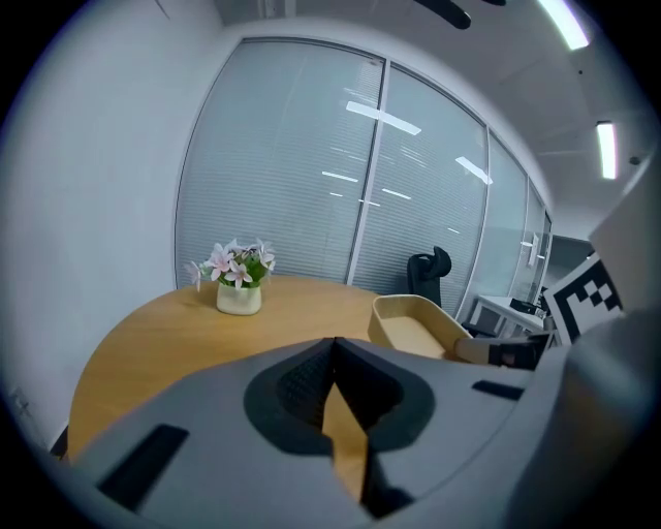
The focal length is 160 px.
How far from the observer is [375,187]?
79.3 centimetres

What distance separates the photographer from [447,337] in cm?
17.8

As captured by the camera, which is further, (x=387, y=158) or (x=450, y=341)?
(x=387, y=158)

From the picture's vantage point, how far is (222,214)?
2.287ft

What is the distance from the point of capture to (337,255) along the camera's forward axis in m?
0.852

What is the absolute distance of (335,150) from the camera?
71.0 centimetres

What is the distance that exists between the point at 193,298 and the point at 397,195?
3.431 ft

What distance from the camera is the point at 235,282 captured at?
0.325 metres

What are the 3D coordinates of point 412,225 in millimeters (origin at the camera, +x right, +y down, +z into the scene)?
(499, -246, 884)

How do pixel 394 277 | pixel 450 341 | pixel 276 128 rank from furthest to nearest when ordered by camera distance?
pixel 394 277 → pixel 276 128 → pixel 450 341

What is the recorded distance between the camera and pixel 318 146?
0.692m

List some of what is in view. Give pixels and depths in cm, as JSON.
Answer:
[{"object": "container", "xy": [412, 321], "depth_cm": 22.0}]

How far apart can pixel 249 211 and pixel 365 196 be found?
2.011 ft

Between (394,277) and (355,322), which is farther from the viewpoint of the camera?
(394,277)

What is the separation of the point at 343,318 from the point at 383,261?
55.3cm

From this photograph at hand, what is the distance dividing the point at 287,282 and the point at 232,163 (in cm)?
68.1

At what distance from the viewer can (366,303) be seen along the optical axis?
0.626 metres

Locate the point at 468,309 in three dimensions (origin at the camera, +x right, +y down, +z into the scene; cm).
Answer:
(131.1, 42.2, 118.5)
